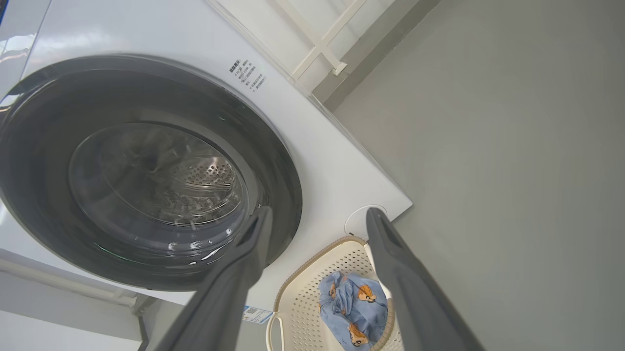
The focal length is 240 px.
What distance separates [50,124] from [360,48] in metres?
1.21

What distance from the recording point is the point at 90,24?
11.12 inches

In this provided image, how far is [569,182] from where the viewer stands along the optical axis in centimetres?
38.8

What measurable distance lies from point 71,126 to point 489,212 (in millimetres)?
701

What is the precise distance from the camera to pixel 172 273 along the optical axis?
511 mm

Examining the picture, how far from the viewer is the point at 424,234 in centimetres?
53.6

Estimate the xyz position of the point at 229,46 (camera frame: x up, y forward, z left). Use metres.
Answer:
(0.200, 0.322, 0.109)

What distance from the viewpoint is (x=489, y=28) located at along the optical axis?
699 mm

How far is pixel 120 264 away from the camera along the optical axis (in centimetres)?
47.9

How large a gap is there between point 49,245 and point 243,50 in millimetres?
476

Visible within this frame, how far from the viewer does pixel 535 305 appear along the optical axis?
34.6 centimetres

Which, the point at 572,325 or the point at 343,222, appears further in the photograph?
the point at 343,222

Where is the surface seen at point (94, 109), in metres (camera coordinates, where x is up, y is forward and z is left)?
(0.112, 0.312, 0.285)

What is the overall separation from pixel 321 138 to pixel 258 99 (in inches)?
4.79

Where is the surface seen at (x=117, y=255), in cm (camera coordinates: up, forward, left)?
(-12.1, 47.2, 38.2)

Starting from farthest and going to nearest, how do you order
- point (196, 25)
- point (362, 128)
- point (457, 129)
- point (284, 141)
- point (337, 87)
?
point (337, 87)
point (362, 128)
point (457, 129)
point (284, 141)
point (196, 25)

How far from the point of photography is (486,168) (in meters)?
0.51

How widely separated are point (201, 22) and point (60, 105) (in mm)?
208

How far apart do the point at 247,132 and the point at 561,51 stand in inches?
27.86

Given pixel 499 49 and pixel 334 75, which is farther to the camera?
pixel 334 75

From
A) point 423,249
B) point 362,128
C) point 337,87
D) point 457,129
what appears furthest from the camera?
point 337,87

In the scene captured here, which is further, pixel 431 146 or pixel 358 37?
pixel 358 37

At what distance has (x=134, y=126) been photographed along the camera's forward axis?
1.205ft
